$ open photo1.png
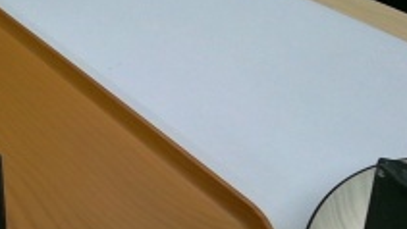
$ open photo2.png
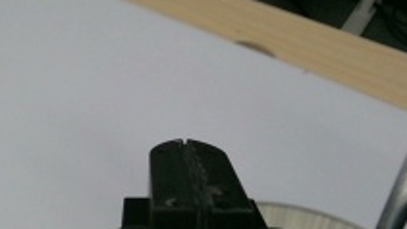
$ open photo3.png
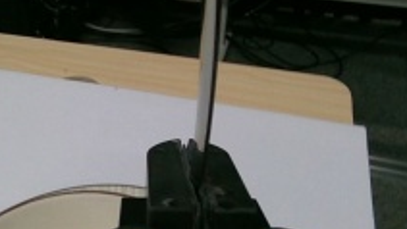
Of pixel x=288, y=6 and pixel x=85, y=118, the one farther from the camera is pixel x=288, y=6.
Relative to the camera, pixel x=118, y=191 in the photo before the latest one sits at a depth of 23.7 cm.
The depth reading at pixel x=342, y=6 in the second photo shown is 159.3 cm.
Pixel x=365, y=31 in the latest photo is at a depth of 190.4 cm.
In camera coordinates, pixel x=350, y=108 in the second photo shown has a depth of 30.1 cm.
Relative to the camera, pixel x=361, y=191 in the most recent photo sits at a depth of 29.1 cm.
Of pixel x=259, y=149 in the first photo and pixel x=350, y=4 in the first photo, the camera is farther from pixel x=350, y=4 in the first photo.
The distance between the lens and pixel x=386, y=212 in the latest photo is 116.3 cm.
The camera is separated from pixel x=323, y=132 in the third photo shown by 33.6 cm.
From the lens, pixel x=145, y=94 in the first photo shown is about 28.9 cm away.
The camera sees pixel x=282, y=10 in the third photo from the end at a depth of 39.6 cm.
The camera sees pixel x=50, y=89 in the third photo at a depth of 35.4 cm.
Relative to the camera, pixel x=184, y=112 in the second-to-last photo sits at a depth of 28.4 cm.
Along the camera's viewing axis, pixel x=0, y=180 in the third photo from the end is 8.2 cm out.
